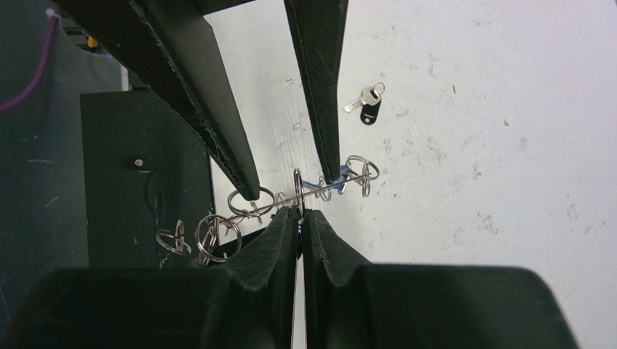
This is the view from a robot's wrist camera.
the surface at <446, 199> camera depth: 42.1 cm
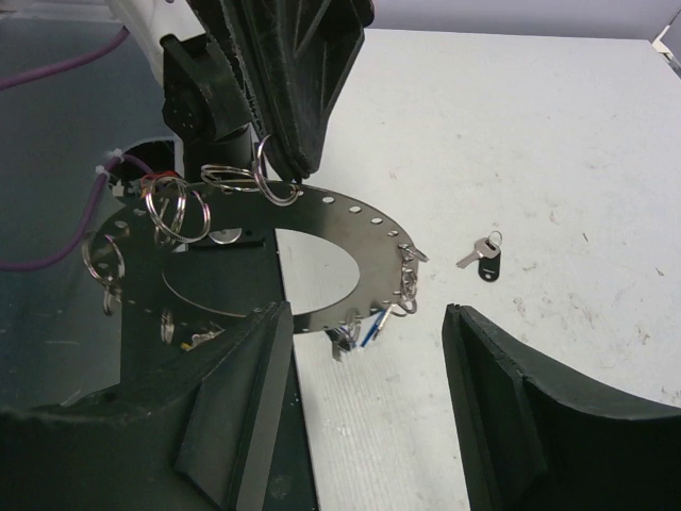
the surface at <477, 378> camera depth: 10.5 cm
